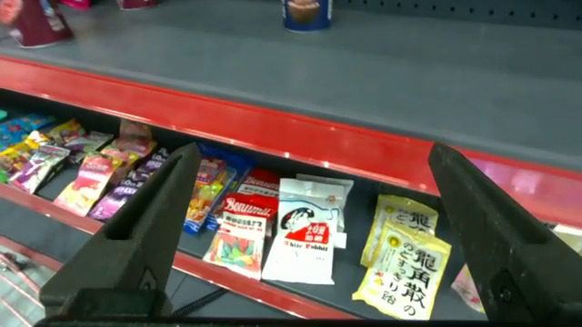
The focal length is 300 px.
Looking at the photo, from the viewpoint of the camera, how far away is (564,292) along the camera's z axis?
0.065 metres

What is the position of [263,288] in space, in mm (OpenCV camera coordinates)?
(-53, 245, 588)

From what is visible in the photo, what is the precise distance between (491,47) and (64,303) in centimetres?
45.0

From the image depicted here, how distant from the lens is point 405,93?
0.940 ft

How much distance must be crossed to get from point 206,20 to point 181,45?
10.0 centimetres

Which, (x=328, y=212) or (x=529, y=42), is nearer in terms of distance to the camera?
(x=529, y=42)

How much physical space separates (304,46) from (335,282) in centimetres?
43.0

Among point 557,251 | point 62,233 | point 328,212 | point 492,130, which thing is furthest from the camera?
point 62,233

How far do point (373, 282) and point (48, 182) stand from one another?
33.22 inches

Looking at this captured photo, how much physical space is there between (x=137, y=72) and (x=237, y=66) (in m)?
0.104

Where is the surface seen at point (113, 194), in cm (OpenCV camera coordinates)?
(-43.2, 7.5, 72.8)

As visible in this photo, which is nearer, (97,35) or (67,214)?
(97,35)

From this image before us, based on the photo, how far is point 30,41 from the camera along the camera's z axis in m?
0.364

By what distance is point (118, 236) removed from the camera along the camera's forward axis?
81 mm

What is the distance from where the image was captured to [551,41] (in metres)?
0.372

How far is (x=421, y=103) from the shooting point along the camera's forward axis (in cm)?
27.3

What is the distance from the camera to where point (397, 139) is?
0.238 meters

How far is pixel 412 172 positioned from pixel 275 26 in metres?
0.296

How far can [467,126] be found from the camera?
25.0 cm

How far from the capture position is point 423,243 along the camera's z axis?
23.97 inches

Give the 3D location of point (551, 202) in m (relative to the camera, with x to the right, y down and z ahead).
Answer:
(0.195, 0.028, 0.224)

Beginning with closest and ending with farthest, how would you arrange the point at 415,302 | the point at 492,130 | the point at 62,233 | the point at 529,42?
1. the point at 492,130
2. the point at 529,42
3. the point at 415,302
4. the point at 62,233

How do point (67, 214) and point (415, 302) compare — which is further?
point (67, 214)
